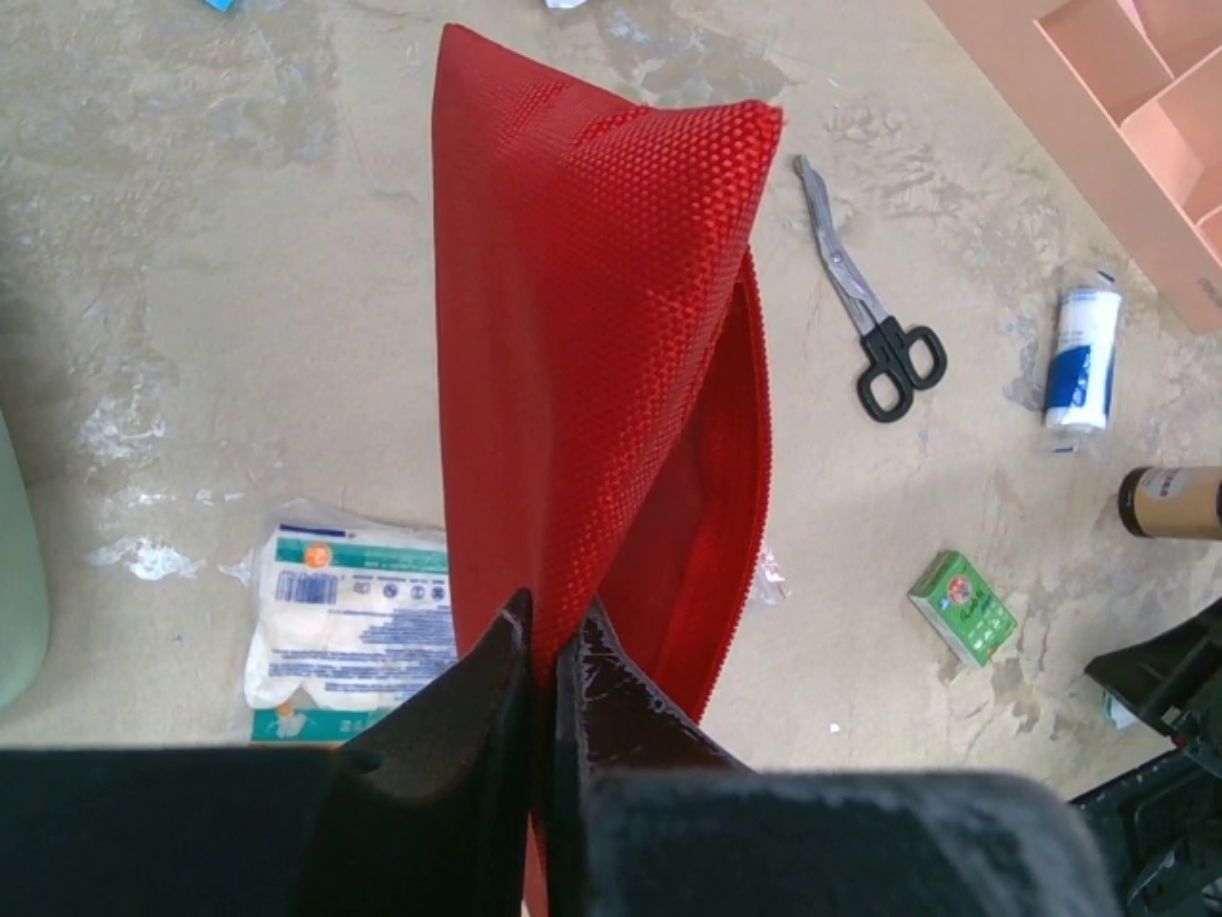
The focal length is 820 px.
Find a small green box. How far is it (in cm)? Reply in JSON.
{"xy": [963, 610], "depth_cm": 43.6}
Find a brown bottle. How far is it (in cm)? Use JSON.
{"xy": [1217, 505], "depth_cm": 45.4}
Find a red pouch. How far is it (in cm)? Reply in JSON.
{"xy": [604, 392], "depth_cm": 10.6}
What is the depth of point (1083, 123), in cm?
46.3
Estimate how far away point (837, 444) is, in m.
0.431
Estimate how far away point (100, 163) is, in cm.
30.9
